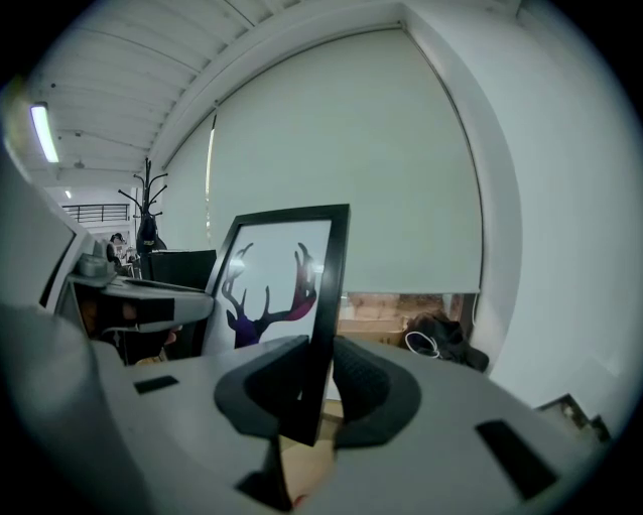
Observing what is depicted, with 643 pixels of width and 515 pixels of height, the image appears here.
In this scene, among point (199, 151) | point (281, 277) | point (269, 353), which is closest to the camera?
point (269, 353)

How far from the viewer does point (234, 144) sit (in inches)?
34.52

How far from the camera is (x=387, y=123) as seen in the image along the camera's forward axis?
0.520 metres

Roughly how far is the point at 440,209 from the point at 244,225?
26.21 inches

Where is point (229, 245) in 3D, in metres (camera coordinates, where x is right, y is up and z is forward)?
(-0.105, 0.014, 0.157)

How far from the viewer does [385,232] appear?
584 millimetres

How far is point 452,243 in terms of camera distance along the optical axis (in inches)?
19.18

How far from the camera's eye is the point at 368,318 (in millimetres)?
926

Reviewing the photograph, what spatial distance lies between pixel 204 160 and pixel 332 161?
50.27 inches

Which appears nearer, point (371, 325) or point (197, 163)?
point (371, 325)

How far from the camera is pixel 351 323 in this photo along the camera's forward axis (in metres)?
0.656

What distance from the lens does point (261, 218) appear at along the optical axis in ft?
0.519

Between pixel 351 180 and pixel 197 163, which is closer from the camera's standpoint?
pixel 351 180

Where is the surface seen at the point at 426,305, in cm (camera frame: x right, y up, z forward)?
(68.5, -31.5, 84.7)

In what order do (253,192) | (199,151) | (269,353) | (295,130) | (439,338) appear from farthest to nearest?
(199,151) → (253,192) → (295,130) → (439,338) → (269,353)

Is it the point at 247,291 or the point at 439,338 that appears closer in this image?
the point at 247,291

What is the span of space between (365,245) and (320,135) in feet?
1.936

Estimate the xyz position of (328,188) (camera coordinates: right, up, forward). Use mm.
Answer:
(30, 312, 656)

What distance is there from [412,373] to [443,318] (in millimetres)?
708

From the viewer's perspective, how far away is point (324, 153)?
0.645 meters

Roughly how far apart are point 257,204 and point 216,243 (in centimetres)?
50.6

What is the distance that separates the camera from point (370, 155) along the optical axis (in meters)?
0.570

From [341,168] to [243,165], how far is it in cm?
67.4
